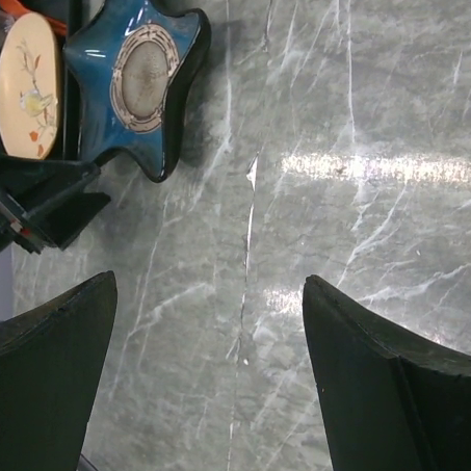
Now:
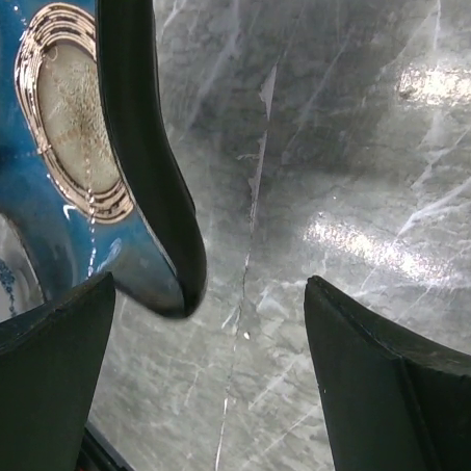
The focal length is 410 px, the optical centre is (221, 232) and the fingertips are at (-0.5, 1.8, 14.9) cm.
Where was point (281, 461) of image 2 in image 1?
out of view
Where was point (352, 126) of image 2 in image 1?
[310, 193]
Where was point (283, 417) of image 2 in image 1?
[279, 430]
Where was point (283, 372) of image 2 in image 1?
[276, 389]
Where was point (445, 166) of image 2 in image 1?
[369, 215]
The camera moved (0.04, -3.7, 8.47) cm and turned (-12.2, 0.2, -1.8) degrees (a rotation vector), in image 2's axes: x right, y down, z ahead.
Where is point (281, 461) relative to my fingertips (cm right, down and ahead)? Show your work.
Match in image 1: out of view, so can't triangulate
Estimated depth ≈ 29.0 cm
Right of the camera ≈ 4.3 cm
Down from the camera ≈ 16.4 cm
From the fingertips = (right, down, depth) - fingertips = (4.3, 16.4, 29.0) - (-0.5, 1.8, 14.9) = (4.8, 14.6, 14.1) cm
Between the fingers? no
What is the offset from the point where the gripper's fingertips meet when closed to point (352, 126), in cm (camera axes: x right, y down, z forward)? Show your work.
Match in image 1: (310, 193)
Lens distortion: small
Corrected for the turn = (310, 193) rotated by (12.2, -0.2, 1.8) degrees = (315, 105)
Shift in x = 315 - 352 = -37 px
Pixels from centre = 315 - 221 = 94 px
Depth = (focal length × move right - pixels from centre × move ahead) / shift = (410 × 0.04 - 94 × 8.47) / (-37) = (16.4 - 796.18) / (-37) = -779.78 / (-37) = 21.1 cm
Right of the camera = (x - centre x) × depth / focal length = (352 - 221) × 21.1 / 410 = 6.7 cm
Down from the camera = (y - centre y) × depth / focal length = (126 - 232) × 21.1 / 410 = -5.5 cm
From the fingertips = (right, down, depth) - fingertips = (6.7, -5.5, 21.1) - (-0.5, 1.8, 14.9) = (7.2, -7.3, 6.2) cm
Between the fingers? no
